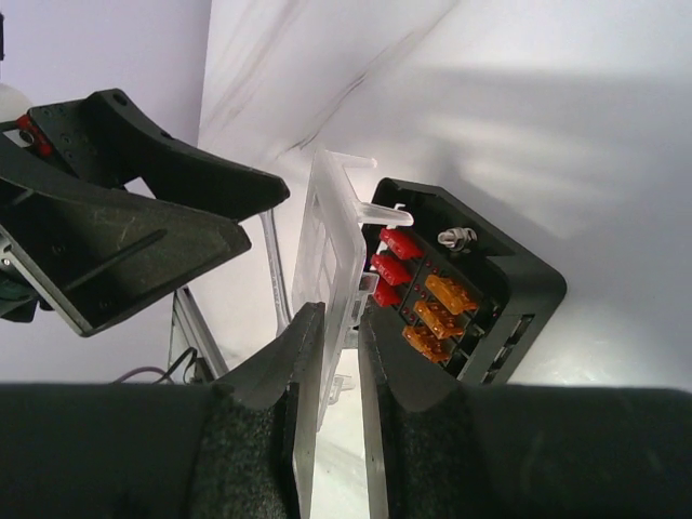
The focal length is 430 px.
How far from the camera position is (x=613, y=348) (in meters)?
0.14

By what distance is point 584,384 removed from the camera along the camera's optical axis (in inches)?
5.71

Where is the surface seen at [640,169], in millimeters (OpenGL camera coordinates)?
(91, 29, -132)

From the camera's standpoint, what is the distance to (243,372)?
0.09 meters

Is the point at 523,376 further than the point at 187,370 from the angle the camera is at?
No

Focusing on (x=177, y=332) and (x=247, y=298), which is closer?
(x=247, y=298)

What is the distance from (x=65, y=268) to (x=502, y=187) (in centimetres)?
18.7

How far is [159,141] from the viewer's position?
236mm

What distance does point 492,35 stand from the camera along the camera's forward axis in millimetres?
182

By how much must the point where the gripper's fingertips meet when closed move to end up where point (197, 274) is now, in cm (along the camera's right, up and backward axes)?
(-6.0, 1.3, -3.4)

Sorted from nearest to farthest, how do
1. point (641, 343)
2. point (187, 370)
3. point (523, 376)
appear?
point (641, 343) < point (523, 376) < point (187, 370)

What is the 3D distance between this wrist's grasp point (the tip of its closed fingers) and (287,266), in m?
0.21

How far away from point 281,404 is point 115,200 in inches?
5.69

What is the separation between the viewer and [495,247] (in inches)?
6.42

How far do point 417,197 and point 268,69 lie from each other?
290 mm

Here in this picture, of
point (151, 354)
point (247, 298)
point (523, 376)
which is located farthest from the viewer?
point (151, 354)

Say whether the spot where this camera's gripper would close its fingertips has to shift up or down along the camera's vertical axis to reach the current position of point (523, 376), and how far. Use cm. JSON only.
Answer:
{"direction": "down", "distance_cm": 2.7}

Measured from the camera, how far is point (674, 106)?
125 millimetres

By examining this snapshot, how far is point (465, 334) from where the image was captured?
0.498 feet

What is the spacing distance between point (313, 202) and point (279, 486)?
13.4cm

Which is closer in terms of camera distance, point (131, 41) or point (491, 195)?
point (491, 195)

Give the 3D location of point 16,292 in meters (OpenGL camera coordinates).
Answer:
(-0.180, -0.016, -0.227)

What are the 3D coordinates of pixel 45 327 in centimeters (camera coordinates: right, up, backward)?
(-46.8, -10.0, -64.8)

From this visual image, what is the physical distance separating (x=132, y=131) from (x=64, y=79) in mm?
460

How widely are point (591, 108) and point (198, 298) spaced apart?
0.58 metres

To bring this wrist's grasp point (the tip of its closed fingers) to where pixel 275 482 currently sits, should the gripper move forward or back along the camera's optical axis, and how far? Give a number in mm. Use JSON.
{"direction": "back", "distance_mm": 90}

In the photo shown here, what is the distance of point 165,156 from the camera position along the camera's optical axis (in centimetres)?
23.9
